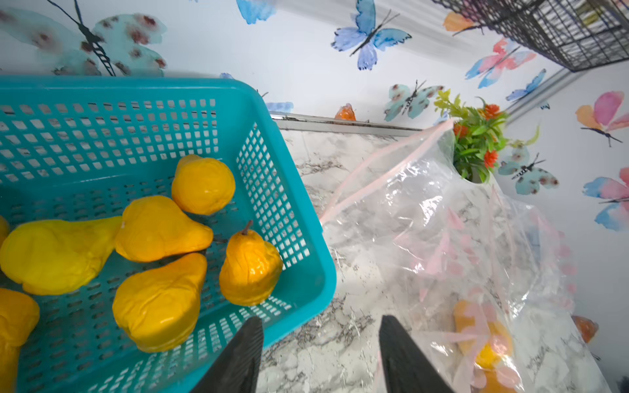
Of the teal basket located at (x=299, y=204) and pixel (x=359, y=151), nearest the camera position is the teal basket located at (x=299, y=204).
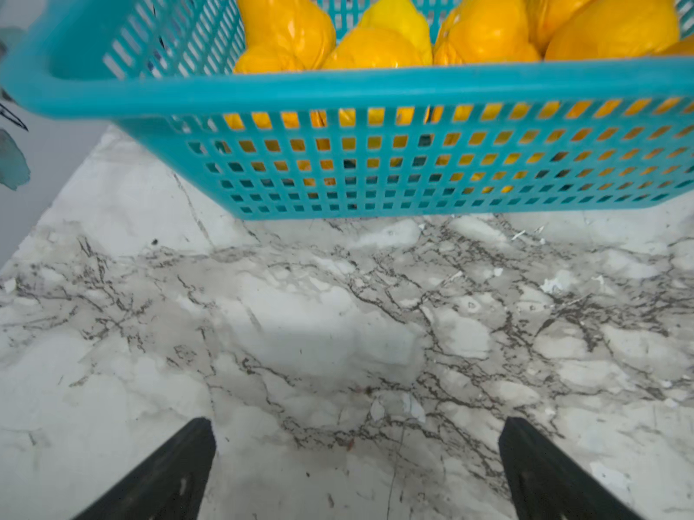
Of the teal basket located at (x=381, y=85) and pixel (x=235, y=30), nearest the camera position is the teal basket located at (x=381, y=85).
